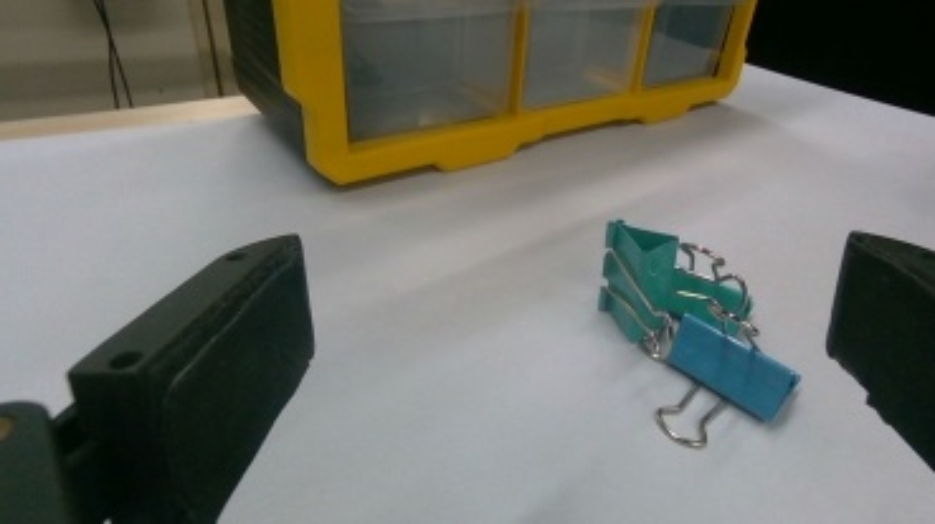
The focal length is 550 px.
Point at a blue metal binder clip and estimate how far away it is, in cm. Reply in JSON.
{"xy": [703, 337], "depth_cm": 20.2}
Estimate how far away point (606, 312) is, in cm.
23.8
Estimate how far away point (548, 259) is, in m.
0.27
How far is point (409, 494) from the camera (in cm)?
15.7
